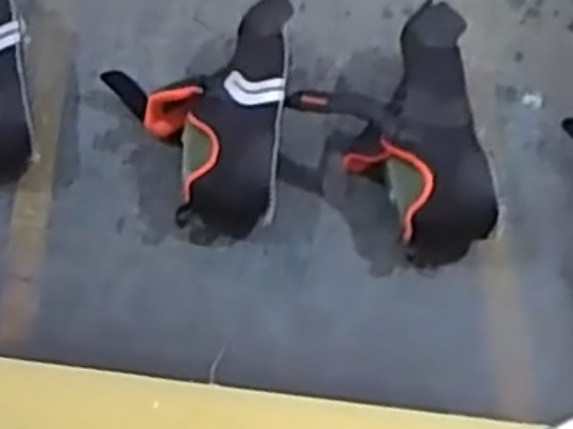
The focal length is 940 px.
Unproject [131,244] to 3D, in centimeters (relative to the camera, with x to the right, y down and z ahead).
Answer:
(-11.7, 2.2, 70.9)

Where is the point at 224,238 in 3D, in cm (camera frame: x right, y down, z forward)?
(-4.8, 1.9, 72.8)

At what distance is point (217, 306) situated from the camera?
697 millimetres

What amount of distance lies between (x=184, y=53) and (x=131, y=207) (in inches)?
6.24

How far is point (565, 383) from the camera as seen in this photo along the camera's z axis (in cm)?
70.0

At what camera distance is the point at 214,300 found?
2.293 ft

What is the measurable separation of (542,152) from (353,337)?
0.233 meters

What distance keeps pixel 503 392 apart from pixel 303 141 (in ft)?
0.798

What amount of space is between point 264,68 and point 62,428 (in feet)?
1.022

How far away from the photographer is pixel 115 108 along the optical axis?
764mm

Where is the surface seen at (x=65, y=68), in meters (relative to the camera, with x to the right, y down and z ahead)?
(-0.185, -0.124, 0.782)

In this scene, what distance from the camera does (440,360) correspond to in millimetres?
704

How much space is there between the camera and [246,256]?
726mm

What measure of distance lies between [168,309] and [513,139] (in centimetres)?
31.9

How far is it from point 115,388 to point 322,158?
0.908 ft

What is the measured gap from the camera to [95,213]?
0.718 m

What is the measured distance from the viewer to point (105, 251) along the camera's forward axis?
0.701m

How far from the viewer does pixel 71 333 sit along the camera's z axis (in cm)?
65.5
